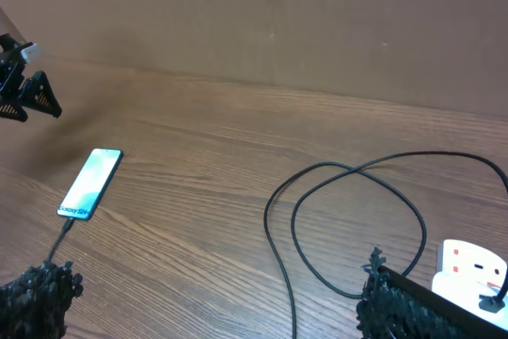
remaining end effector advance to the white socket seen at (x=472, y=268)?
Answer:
Roughly 20.6cm.
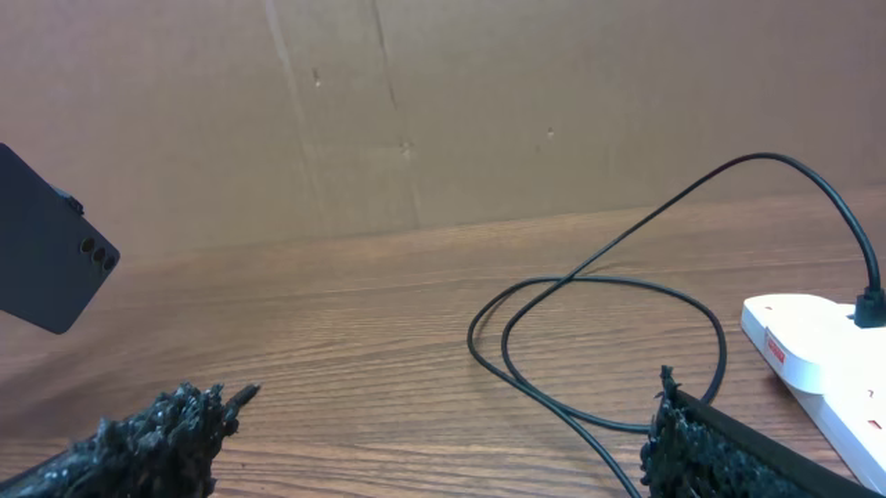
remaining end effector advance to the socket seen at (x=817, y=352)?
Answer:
Roughly 13.8cm.
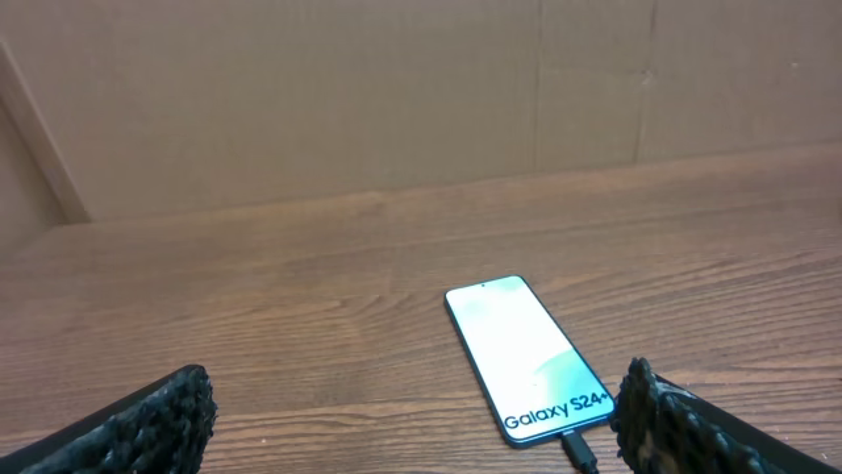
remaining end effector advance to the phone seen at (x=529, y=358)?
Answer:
Roughly 16.7cm.
